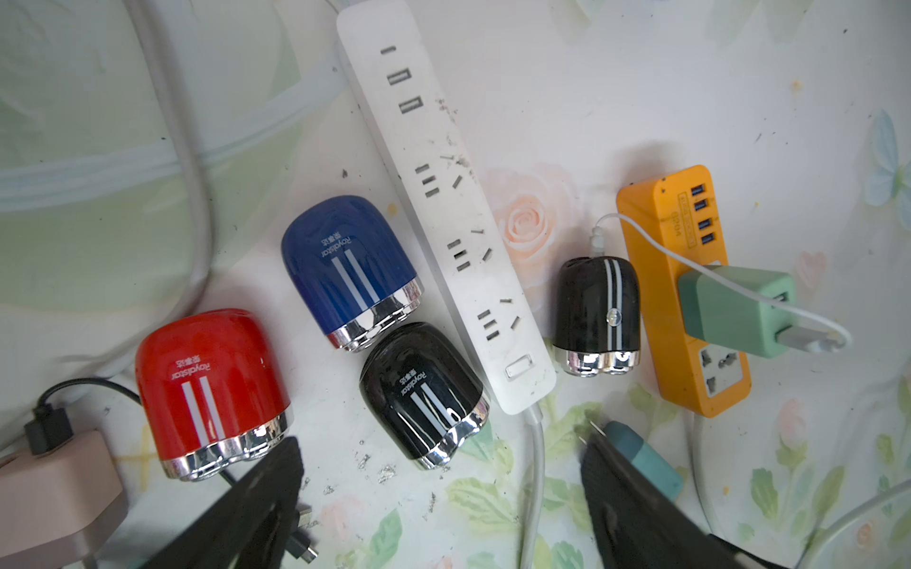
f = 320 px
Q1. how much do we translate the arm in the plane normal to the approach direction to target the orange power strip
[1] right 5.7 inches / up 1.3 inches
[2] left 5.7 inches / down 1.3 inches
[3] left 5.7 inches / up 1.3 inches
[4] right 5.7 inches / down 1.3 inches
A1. [1] right 5.7 inches / up 1.3 inches

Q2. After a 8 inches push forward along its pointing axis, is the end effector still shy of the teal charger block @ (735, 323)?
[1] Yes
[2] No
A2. [2] No

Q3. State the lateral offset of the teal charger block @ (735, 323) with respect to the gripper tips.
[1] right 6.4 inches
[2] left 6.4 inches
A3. [1] right 6.4 inches

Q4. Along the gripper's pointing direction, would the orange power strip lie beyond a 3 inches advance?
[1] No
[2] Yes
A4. [2] Yes

